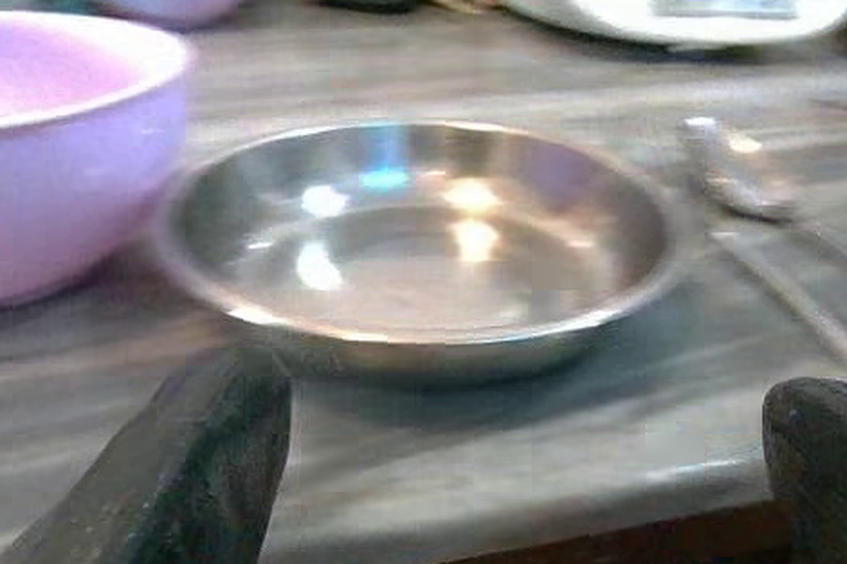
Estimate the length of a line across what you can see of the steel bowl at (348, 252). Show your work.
Real span ≈ 14.7 cm
Opposite edges: (159, 252), (691, 252)
Apparent span = 691 − 159 = 532 px
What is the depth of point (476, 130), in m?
0.264
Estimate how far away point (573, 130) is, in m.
0.380
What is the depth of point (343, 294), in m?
0.224
